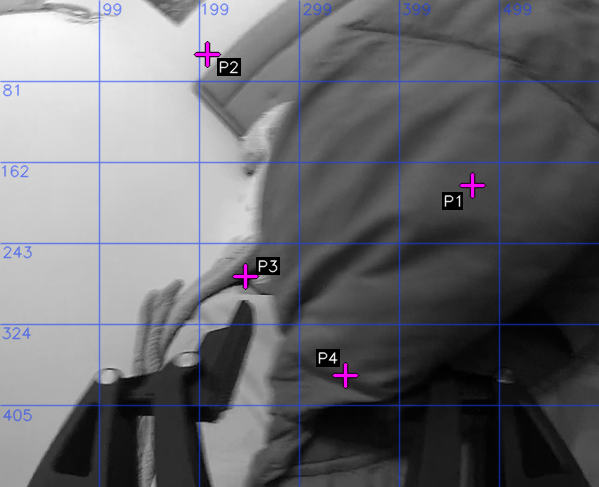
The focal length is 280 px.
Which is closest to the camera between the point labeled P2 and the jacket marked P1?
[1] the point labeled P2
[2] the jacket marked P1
2
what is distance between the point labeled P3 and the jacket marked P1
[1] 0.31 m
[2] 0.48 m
1
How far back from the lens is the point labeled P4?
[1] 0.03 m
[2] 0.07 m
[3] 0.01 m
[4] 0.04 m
2
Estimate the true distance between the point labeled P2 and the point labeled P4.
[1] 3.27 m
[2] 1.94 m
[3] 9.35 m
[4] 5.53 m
2
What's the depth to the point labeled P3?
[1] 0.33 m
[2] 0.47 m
1
